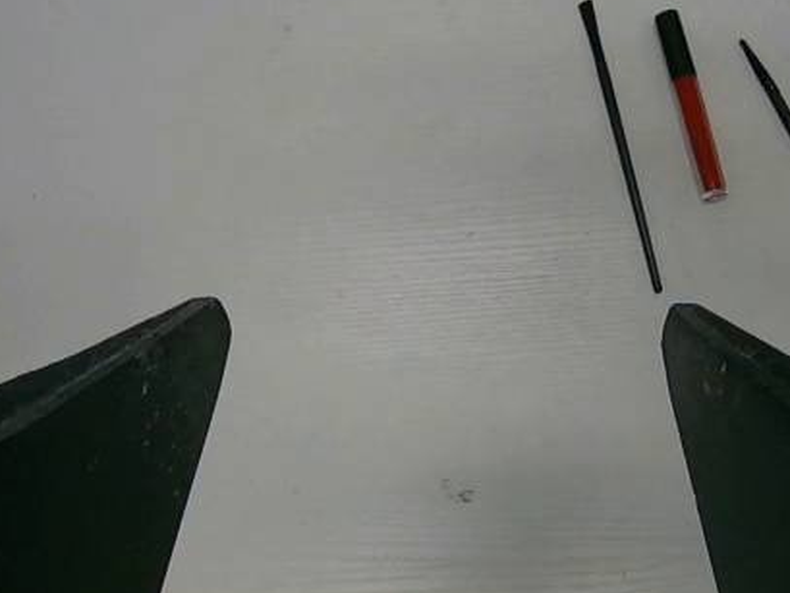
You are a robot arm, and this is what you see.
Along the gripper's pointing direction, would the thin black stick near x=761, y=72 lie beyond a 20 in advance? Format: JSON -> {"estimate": false}
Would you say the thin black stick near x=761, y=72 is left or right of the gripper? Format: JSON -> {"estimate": "right"}
